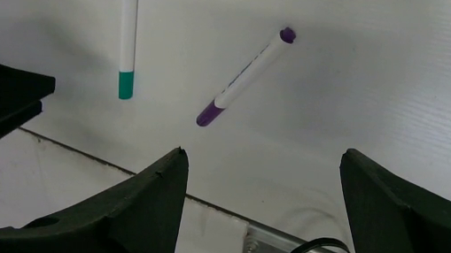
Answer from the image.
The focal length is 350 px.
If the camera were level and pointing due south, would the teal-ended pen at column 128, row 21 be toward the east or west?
east
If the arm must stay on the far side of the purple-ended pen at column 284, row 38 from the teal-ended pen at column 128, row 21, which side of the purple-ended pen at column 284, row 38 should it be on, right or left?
right
